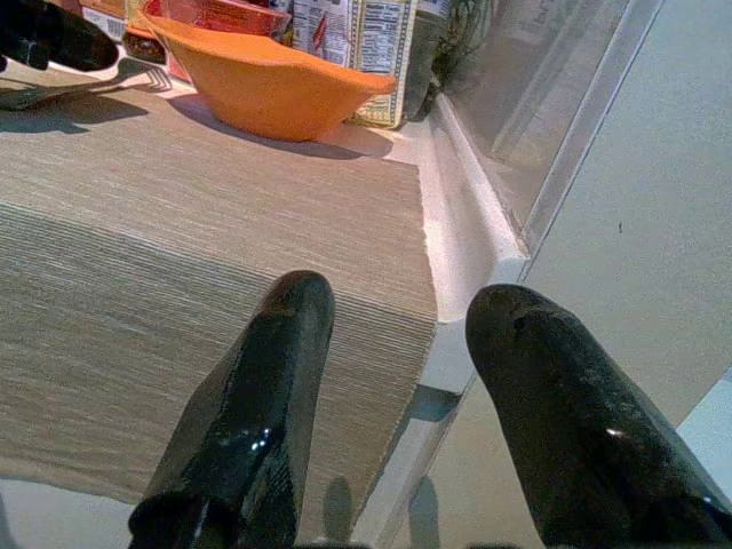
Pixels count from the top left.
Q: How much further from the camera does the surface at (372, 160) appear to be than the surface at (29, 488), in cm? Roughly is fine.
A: 9
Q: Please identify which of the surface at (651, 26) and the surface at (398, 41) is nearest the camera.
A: surface at (651, 26)
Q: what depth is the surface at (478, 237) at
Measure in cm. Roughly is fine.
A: 21
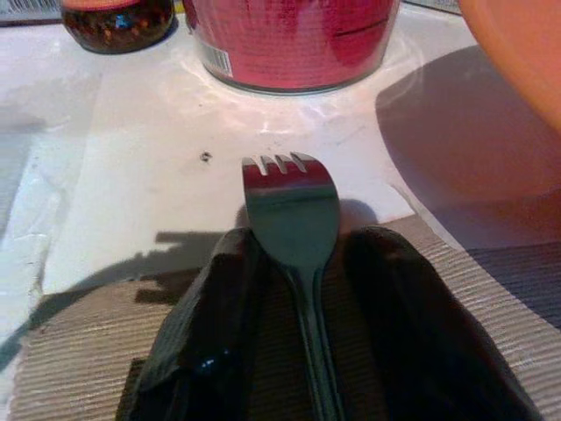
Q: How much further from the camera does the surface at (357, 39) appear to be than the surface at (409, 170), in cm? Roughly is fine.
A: 2
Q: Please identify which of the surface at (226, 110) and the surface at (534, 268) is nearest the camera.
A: surface at (534, 268)
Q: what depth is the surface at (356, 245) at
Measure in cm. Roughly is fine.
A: 10
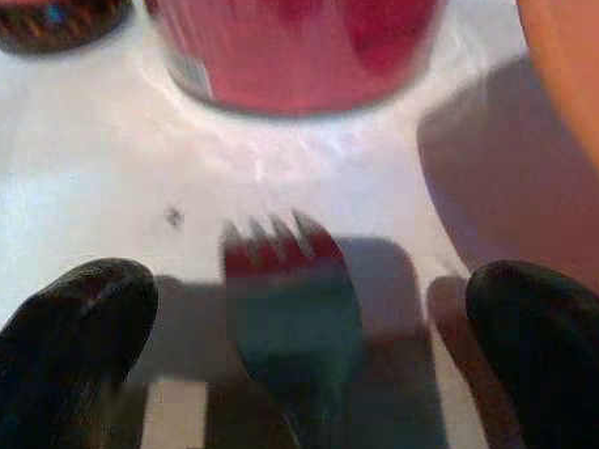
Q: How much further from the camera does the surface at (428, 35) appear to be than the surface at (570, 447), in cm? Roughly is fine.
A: 10
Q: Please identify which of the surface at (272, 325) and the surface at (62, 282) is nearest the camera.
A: surface at (62, 282)
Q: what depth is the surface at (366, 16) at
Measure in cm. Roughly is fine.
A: 15
